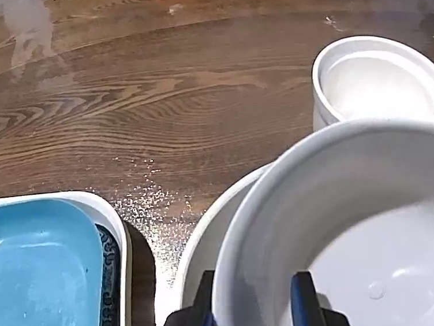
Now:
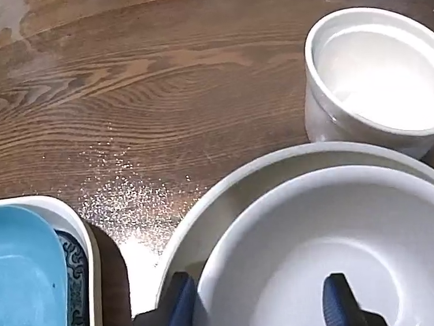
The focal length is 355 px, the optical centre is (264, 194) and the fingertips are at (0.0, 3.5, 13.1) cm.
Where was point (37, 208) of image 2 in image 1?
[76, 202]
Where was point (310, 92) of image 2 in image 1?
[317, 111]
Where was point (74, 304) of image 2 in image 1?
[104, 287]
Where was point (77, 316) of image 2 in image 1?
[106, 297]
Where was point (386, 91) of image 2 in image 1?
[385, 110]
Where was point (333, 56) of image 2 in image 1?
[338, 79]
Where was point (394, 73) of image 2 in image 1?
[391, 93]
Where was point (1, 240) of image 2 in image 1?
[39, 230]
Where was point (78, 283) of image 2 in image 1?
[109, 269]
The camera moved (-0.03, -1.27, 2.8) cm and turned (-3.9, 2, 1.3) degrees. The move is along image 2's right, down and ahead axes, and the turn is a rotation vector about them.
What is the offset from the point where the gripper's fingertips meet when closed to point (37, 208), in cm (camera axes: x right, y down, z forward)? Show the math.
In image 1: (76, 202)
Lens distortion: large, but it has little effect on this depth
Corrected for the turn = (76, 202) rotated by (3.9, -2, -1.3) degrees = (60, 182)
Shift in y = 182 - 208 = -26 px
Pixels from centre = 182 - 194 = -12 px
Depth = (focal length · move down - pixels from centre · move ahead) / shift = (355 · (-1.27) - (-12) · 2.8) / (-26) = (-450.85 - (-33.6)) / (-26) = -417.25 / (-26) = 16.0 cm
Right of the camera ≈ -12.0 cm
Down from the camera ≈ 0.8 cm
From the fingertips = (right, down, depth) - fingertips = (-12.0, 0.8, 16.0) - (0.0, 3.5, 13.1) = (-12.0, -2.7, 2.9) cm
Between the fingers? no
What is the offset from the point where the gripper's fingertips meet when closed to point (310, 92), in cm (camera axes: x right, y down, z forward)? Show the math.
In image 1: (317, 111)
Lens distortion: small
Corrected for the turn = (317, 111) rotated by (3.9, -2, -1.3) degrees = (303, 84)
Shift in y = 84 - 92 = -8 px, too small to triangulate
Estimated depth ≈ 16.3 cm
Right of the camera = (x - centre x) · depth / focal length = (310 - 264) · 16.3 / 355 = 2.1 cm
Down from the camera = (y - centre y) · depth / focal length = (92 - 194) · 16.3 / 355 = -4.7 cm
From the fingertips = (right, down, depth) - fingertips = (2.1, -4.7, 16.3) - (0.0, 3.5, 13.1) = (2.1, -8.2, 3.2) cm
Between the fingers? no
